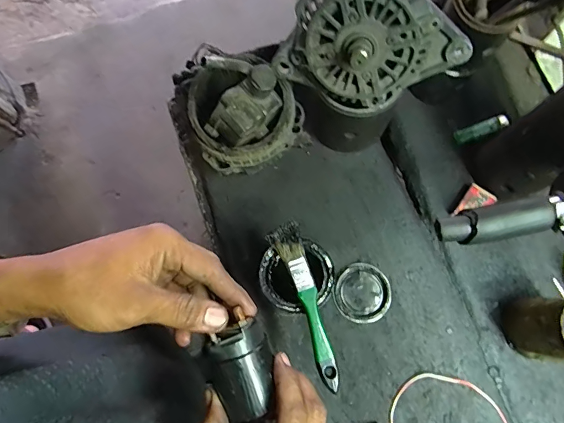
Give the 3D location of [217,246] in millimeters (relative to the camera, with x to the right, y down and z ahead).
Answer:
(-94, 50, 595)

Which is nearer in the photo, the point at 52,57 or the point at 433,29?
the point at 433,29

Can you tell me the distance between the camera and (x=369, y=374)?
531 millimetres

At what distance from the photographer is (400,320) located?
1.785 feet

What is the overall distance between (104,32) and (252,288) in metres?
1.509

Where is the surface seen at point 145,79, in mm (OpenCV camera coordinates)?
(-548, -528, 1650)

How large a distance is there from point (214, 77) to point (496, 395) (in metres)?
0.535

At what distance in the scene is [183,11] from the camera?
165.4 cm

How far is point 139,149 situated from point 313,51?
4.649ft

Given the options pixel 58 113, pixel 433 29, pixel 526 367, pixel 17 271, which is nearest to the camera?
pixel 17 271

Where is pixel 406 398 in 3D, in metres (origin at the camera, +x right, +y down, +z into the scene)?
(0.157, 0.236, 0.523)

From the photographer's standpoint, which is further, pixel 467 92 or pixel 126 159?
pixel 126 159

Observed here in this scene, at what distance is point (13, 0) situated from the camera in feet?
6.634

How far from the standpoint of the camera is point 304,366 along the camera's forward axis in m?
0.536

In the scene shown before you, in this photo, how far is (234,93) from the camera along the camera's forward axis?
44.8 cm

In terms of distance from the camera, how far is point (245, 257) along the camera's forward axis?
581 millimetres

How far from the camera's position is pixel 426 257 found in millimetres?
566

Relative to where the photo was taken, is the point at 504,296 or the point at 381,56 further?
the point at 504,296

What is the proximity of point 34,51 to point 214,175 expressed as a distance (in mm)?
1425

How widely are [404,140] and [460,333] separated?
10.80 inches

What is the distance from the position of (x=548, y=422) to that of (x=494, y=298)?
0.158m

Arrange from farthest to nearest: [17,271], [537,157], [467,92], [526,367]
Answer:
[467,92] > [526,367] > [537,157] > [17,271]

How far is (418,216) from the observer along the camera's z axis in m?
0.587
